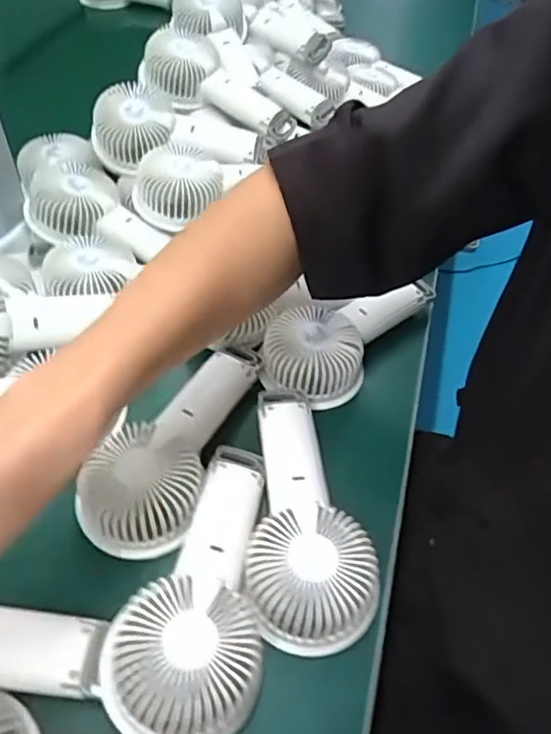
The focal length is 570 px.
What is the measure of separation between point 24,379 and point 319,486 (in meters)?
0.201

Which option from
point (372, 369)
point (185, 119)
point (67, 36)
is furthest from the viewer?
point (67, 36)

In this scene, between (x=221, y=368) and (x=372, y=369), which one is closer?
(x=221, y=368)

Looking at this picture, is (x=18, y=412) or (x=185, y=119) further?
(x=185, y=119)

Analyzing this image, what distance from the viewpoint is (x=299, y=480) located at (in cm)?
38.9

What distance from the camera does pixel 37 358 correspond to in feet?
1.450

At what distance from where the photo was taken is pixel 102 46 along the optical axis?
946mm

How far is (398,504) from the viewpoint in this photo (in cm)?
42.6

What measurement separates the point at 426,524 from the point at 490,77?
0.313m

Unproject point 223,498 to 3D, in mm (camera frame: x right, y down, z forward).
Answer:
(-35, 88, 383)

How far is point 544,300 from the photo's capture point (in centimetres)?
31.3

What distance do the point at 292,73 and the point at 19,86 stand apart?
1.466 ft

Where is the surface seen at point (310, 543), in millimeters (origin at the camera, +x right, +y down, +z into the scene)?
(22, 110, 354)

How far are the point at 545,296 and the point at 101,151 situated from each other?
46.4cm

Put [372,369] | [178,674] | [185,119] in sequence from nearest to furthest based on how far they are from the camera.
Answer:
1. [178,674]
2. [372,369]
3. [185,119]

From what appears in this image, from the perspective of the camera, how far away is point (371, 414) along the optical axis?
477 millimetres

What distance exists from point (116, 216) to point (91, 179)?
0.049 meters

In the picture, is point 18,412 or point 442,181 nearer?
point 18,412

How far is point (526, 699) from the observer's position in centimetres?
30.7

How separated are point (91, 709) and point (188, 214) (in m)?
0.399

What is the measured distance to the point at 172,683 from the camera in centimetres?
29.3

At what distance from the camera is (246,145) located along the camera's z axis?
22.67 inches

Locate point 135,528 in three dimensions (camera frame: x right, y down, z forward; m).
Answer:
(-0.092, 0.106, 0.374)
